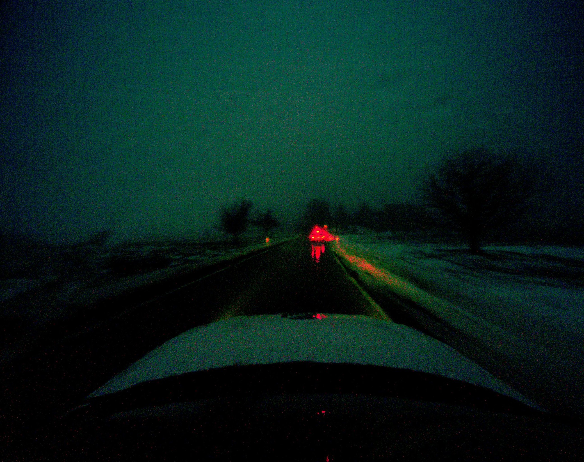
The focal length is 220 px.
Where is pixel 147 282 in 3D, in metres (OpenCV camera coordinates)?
(-4.17, 1.45, 6.15)

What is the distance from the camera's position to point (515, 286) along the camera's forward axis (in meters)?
5.93

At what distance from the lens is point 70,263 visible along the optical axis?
46.2 ft

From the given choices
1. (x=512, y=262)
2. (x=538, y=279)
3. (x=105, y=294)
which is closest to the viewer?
(x=105, y=294)

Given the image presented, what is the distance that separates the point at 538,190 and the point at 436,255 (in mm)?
4809

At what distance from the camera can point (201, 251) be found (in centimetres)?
1997

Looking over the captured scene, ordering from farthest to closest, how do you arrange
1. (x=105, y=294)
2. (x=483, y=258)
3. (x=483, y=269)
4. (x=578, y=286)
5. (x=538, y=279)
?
1. (x=483, y=258)
2. (x=483, y=269)
3. (x=538, y=279)
4. (x=578, y=286)
5. (x=105, y=294)

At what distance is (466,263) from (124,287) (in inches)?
489

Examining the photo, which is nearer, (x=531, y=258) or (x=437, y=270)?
(x=437, y=270)

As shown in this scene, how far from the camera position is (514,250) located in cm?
1196

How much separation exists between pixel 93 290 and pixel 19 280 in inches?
208

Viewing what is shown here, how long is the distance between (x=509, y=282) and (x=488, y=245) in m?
13.6

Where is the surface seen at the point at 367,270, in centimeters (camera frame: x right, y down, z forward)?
(280, 158, 856)

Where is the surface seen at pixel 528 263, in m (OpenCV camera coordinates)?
(10.05, 1.43, 9.43)

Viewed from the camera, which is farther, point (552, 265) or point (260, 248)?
point (260, 248)

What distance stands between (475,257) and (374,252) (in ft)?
17.0

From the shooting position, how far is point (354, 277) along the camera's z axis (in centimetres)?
721

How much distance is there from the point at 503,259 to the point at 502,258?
0.86 ft

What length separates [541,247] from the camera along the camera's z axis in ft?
47.9

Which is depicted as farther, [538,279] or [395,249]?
[395,249]

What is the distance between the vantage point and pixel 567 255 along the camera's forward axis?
35.3ft

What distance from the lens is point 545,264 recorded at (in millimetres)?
8902

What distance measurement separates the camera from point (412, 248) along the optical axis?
17.5 m
